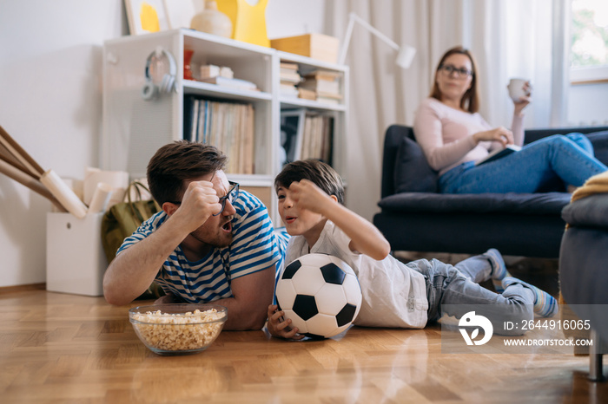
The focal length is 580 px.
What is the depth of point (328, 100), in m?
3.508
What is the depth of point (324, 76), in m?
3.463
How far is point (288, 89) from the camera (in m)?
3.227
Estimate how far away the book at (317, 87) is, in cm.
346.1
